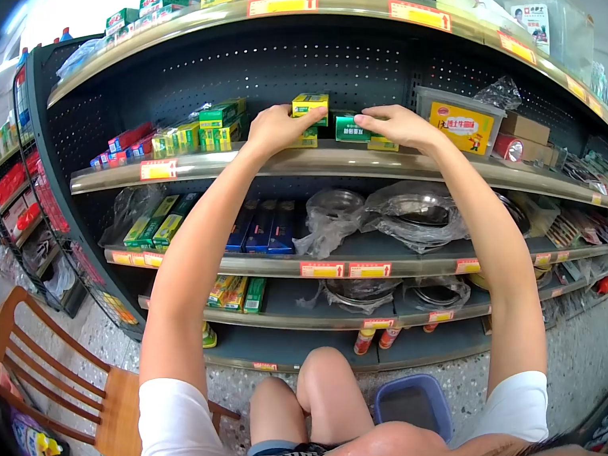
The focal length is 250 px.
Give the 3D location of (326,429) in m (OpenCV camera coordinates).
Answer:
(0.047, 0.524, 0.478)

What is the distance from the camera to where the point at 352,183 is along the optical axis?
0.66m

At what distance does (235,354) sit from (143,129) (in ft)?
2.96

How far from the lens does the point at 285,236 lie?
0.56 meters

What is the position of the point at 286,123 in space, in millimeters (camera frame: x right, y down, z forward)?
(-25, -142, 314)

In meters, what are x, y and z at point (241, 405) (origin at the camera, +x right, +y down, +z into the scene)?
(-0.282, 0.743, 0.814)

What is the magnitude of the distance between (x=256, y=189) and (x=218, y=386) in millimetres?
871

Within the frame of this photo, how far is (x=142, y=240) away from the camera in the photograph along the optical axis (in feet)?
1.88

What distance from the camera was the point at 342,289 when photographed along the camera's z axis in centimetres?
71.8

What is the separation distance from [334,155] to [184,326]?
36.5 centimetres

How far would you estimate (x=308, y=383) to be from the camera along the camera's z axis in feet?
1.84

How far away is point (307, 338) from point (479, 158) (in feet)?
2.69

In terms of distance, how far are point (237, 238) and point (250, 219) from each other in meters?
0.07

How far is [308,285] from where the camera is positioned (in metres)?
0.75

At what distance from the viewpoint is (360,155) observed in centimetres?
42.6

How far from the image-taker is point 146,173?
0.41 metres

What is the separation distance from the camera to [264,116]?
33.0 cm
